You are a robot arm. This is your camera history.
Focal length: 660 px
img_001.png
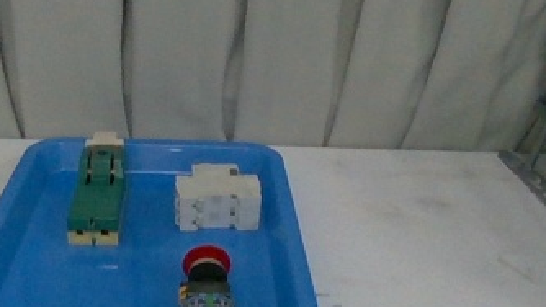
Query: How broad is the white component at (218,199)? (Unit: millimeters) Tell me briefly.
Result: About 73 millimeters.
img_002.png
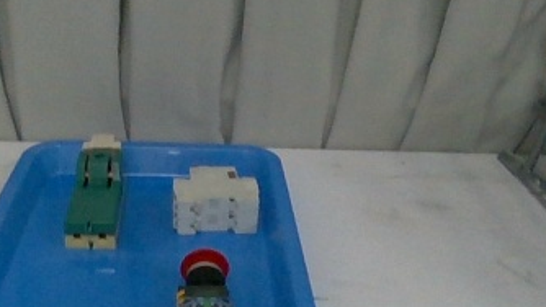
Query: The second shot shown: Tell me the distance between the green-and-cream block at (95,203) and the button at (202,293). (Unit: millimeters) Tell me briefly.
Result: I'd say 151 millimeters.
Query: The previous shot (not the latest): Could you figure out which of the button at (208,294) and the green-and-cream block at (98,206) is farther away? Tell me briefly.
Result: The farther one is the green-and-cream block.
